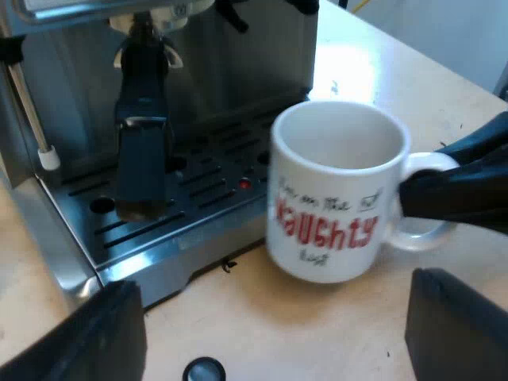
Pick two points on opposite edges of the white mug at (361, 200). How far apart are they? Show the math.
Actual size ≈ 11.8 cm
Opposite edges: (359, 275), (365, 104)
Apparent size = sqrt((365 - 359)^2 + (275 - 104)^2) = 171 px
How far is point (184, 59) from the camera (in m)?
0.396
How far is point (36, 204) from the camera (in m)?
0.369
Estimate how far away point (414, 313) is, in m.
0.115
